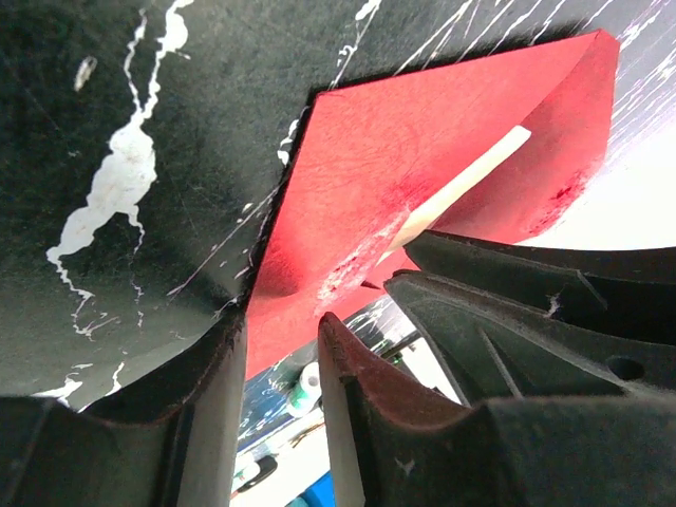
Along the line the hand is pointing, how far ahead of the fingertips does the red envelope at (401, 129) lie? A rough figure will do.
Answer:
Around 0.01 metres to go.
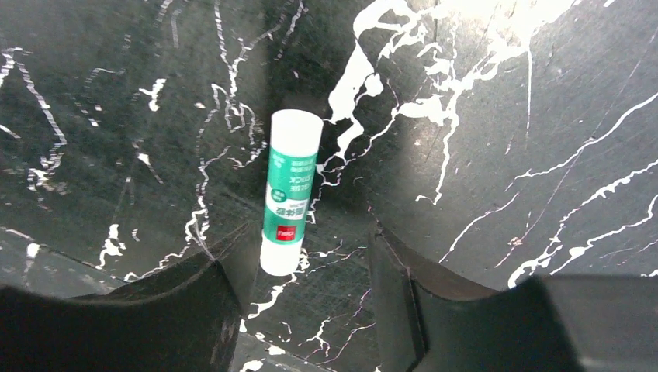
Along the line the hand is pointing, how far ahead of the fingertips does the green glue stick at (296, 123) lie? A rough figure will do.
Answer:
Around 0.02 metres to go.
